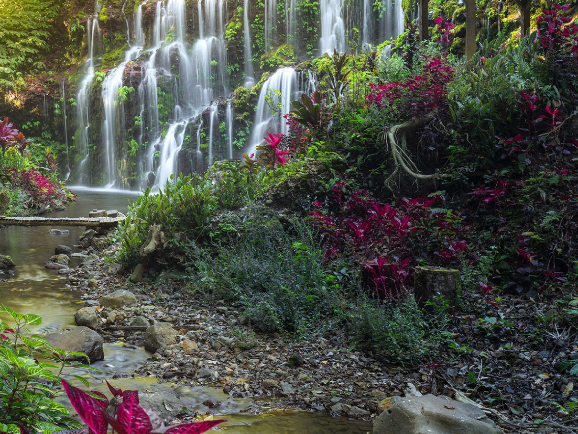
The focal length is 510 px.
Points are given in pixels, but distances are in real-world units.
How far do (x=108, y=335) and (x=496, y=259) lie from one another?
3.42 meters

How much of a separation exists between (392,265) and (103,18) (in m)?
19.6

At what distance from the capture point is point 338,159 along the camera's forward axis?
6.14 meters

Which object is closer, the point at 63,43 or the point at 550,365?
the point at 550,365

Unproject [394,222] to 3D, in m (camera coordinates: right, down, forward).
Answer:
(0.90, 0.04, 4.58)

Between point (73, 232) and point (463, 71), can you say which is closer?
point (463, 71)

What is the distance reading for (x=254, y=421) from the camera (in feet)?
10.1

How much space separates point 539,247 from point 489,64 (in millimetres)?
2534

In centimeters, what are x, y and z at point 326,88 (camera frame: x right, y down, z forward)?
(54, -194, 780)

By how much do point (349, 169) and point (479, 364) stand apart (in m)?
2.84

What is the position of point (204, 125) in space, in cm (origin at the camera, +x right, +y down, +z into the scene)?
(-254, -276, 1507)

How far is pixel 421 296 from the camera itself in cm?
415

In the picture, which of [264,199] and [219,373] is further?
[264,199]

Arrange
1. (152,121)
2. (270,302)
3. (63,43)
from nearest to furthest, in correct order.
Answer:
(270,302) < (152,121) < (63,43)

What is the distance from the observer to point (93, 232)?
8.20 meters

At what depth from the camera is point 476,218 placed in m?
5.13

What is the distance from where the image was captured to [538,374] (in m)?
3.51

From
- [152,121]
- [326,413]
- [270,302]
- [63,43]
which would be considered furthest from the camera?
[63,43]

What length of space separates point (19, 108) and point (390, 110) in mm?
17279

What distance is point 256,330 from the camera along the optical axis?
175 inches

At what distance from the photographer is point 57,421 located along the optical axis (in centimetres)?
183

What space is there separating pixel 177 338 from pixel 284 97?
406 inches

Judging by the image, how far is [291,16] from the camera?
57.9 feet
